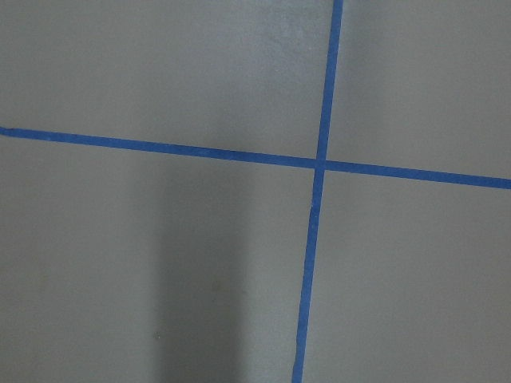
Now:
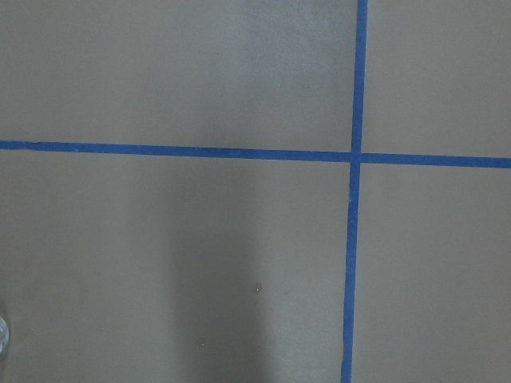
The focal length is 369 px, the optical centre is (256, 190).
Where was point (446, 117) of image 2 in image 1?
[410, 131]
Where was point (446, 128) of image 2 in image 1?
[409, 141]
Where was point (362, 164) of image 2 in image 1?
[325, 171]
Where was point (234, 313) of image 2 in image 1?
[192, 310]
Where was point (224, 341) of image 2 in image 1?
[180, 337]
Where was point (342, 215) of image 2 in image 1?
[303, 219]
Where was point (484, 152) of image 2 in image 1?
[444, 168]
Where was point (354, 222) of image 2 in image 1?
[314, 227]
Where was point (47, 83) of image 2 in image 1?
[25, 71]
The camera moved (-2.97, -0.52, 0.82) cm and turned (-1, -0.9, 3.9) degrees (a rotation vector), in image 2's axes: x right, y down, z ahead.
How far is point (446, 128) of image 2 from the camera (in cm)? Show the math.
In image 1: (409, 141)
Lens distortion: small
With the camera's turn undone = (409, 141) rotated by (1, 0.9, -3.9) degrees = (412, 123)
Shift in x = 412 - 446 = -34 px
Pixels from centre = 412 - 256 = 156 px
Depth = (focal length · move right - pixels from centre · move ahead) / shift = (369 · (-2.97) - 156 · 0.82) / (-34) = (-1095.93 - 127.92) / (-34) = -1223.85 / (-34) = 36.0 cm
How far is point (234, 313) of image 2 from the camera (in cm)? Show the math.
In image 1: (192, 310)
Lens distortion: small
With the camera's turn undone = (192, 310) rotated by (1, 0.9, -3.9) degrees = (206, 306)
Shift in x = 206 - 234 = -28 px
Pixels from centre = 206 - 256 = -50 px
Depth = (focal length · move right - pixels from centre · move ahead) / shift = (369 · (-2.97) - (-50) · 0.82) / (-28) = (-1095.93 - (-41)) / (-28) = -1054.93 / (-28) = 37.7 cm
